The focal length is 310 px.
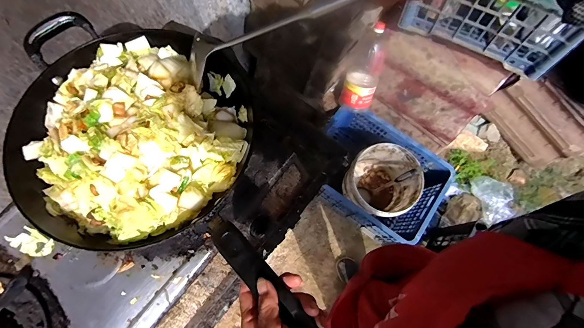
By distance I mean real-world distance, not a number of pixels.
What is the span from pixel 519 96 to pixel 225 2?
1214 millimetres

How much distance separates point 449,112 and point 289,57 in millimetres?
596

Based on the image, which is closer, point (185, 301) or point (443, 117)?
point (185, 301)

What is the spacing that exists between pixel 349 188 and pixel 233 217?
0.653 meters

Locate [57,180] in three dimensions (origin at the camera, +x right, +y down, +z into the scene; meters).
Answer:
(-0.335, 0.024, 0.438)

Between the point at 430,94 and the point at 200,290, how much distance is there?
930mm

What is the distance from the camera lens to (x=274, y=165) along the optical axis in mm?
569

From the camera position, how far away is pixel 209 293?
1.819 feet

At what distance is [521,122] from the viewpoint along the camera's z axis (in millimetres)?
1330

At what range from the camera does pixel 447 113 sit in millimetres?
1047

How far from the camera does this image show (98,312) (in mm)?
493

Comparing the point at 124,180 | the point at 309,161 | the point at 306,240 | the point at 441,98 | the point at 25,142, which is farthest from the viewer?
the point at 306,240

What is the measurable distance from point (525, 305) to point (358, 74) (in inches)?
37.14

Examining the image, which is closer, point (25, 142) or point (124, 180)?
point (124, 180)

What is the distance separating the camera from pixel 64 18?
0.477 metres

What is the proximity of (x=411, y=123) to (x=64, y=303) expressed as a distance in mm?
1120

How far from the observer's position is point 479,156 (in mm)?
1421

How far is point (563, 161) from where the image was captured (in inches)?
57.66

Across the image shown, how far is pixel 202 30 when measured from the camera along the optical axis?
3.286 feet

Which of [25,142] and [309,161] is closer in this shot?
[25,142]

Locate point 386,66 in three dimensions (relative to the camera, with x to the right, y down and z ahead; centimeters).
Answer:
(33.4, -34.3, 107.9)

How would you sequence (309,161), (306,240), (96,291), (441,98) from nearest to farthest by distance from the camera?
(96,291) → (309,161) → (441,98) → (306,240)

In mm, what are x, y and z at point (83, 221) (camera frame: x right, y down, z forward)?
(-293, 81, 430)
